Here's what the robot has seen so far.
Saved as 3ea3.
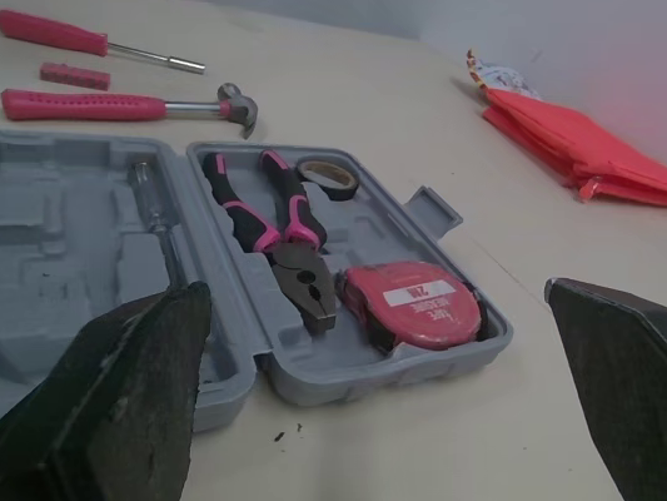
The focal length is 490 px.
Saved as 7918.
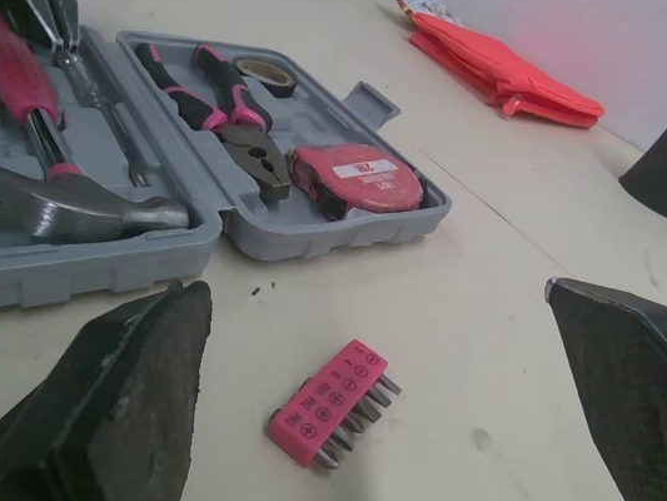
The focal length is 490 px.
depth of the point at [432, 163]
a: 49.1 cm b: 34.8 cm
b: 34.8 cm
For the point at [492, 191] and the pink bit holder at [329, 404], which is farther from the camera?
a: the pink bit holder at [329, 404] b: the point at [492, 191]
b: the point at [492, 191]
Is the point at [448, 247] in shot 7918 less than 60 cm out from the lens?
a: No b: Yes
b: Yes
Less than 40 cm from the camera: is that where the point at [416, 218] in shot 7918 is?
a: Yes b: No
a: Yes
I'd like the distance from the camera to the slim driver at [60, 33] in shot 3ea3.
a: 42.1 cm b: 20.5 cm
a: 42.1 cm
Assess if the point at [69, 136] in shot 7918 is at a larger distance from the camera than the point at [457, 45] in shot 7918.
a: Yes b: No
b: No
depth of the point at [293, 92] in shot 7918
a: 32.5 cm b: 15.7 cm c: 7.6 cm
a: 32.5 cm
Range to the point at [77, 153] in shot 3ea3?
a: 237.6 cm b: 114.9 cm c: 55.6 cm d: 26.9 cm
d: 26.9 cm
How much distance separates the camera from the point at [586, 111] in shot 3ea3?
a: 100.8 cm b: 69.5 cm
b: 69.5 cm
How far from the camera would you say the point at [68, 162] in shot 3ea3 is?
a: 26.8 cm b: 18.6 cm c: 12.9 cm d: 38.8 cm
a: 26.8 cm
